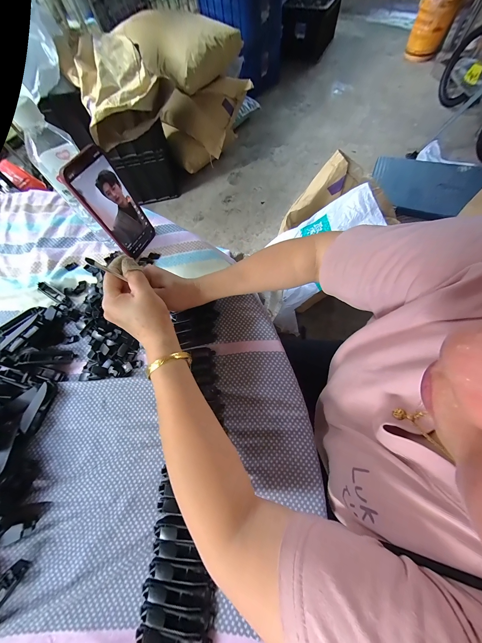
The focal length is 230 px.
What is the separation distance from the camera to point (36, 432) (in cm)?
32.5

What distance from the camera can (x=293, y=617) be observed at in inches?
5.77

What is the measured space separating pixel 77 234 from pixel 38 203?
14.7 cm

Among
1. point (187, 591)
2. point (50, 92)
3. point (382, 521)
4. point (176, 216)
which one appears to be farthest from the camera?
point (176, 216)

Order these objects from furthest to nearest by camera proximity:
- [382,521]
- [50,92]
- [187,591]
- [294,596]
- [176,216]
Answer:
[176,216], [50,92], [187,591], [382,521], [294,596]

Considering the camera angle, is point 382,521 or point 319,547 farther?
point 382,521

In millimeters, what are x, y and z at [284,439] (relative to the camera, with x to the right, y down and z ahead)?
(58, 157, 300)

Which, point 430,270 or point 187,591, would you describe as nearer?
point 430,270

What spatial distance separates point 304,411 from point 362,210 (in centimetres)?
80.6

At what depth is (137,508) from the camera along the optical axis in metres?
0.28

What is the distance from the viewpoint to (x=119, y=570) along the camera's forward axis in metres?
0.26

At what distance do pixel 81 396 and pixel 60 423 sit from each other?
0.04 m

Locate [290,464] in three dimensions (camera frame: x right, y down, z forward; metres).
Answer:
(0.064, 0.183, 0.289)

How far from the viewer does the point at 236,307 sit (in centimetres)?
38.0

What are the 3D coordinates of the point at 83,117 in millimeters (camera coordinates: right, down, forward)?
(-809, -1049, 1161)

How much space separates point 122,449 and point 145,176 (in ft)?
5.68

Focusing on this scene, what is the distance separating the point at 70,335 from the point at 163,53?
188.5cm

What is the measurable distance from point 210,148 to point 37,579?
2091 millimetres

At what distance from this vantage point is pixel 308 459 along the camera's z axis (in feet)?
0.95

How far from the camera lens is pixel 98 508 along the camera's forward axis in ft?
0.93

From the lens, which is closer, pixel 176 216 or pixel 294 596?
pixel 294 596

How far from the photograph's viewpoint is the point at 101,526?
0.904 feet

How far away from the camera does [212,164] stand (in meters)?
1.77
